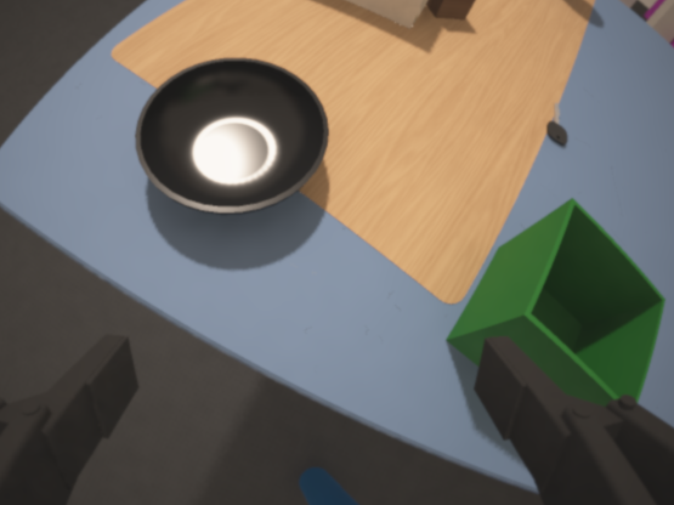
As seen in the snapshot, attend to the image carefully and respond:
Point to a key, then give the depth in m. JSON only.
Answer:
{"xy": [556, 129], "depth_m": 0.318}

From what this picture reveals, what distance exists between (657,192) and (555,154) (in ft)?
0.524

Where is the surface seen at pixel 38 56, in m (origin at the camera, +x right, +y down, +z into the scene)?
(-1.296, -0.883, 1.285)

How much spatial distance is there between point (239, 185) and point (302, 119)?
59mm

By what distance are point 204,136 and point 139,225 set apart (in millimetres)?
71

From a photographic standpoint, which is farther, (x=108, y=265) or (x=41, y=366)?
(x=41, y=366)

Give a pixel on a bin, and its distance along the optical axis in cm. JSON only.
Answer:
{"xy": [568, 304], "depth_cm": 25.2}

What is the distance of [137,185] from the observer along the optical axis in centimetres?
22.7

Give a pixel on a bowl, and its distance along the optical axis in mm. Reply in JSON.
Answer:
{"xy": [231, 136], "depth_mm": 246}

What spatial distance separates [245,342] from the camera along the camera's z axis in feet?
0.692

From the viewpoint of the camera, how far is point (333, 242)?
0.790 ft

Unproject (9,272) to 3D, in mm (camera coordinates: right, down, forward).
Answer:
(-1056, 63, 1000)

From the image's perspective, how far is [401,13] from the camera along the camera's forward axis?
31.4 cm

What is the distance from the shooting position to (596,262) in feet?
0.682

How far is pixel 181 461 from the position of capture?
954 mm

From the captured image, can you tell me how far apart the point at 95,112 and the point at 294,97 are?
5.64 inches

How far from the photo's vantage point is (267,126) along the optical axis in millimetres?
254

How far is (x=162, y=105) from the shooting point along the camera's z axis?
0.223 metres
